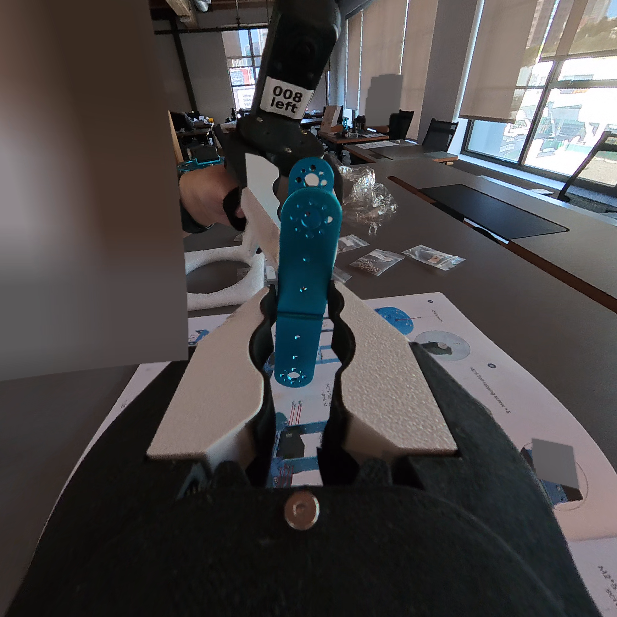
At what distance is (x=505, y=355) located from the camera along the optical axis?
0.217 meters

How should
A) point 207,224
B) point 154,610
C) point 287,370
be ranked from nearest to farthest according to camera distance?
point 154,610 < point 287,370 < point 207,224

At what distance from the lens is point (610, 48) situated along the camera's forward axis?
8.929ft

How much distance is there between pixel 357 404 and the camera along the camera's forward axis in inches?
2.89

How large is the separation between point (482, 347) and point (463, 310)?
5.6cm

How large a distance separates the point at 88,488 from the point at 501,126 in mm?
5396

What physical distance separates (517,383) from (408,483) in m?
0.176

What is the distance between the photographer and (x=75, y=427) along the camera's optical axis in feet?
0.644

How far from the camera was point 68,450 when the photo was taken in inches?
7.24

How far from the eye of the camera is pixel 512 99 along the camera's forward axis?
11.967 ft

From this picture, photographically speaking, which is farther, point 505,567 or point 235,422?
point 235,422

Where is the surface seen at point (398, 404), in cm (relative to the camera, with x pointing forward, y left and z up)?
(7.4, -2.3, -2.5)

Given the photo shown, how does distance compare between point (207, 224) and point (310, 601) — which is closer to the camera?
point (310, 601)

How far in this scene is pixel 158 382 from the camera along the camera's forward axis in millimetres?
80

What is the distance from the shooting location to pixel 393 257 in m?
0.363

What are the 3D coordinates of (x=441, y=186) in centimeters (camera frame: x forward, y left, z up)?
(59.3, -27.4, 25.1)

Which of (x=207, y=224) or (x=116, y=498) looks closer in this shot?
(x=116, y=498)

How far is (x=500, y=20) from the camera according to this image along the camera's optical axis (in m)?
3.591

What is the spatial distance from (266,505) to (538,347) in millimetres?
262

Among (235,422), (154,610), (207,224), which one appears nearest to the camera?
(154,610)

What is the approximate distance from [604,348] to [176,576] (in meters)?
0.313

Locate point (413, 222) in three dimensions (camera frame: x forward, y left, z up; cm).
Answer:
(45.0, -16.5, 13.4)

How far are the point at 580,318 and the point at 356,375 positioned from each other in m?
0.285
